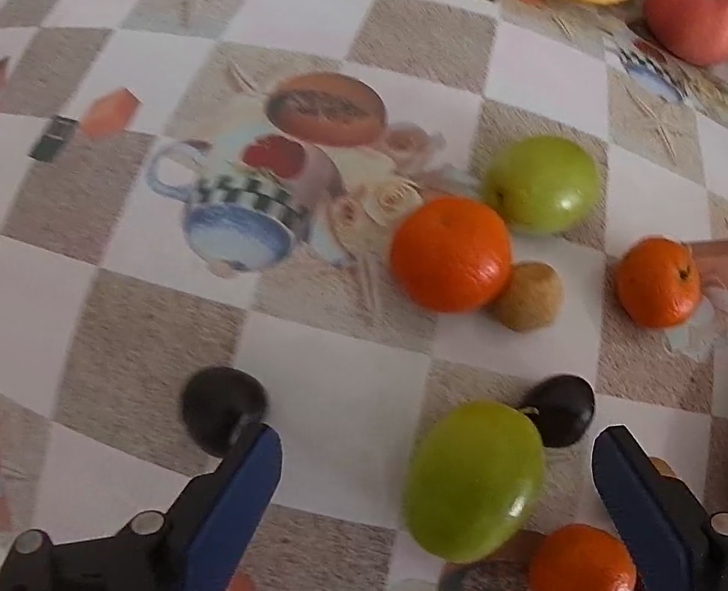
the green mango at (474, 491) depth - 113 millimeters
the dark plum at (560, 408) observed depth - 138 millimeters
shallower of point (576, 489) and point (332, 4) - point (576, 489)
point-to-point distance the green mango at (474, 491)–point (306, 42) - 203 millimeters
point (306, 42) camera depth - 199 millimeters
